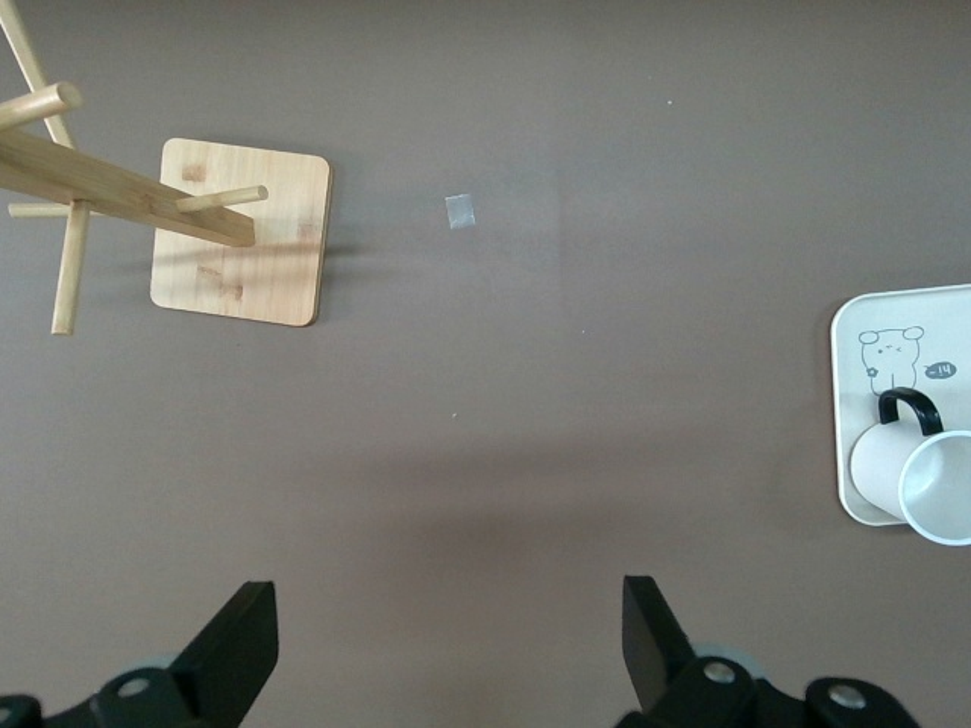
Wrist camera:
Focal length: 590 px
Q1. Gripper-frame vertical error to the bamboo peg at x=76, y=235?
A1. Up: 12.5 centimetres

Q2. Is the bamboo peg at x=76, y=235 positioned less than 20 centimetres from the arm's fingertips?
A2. No

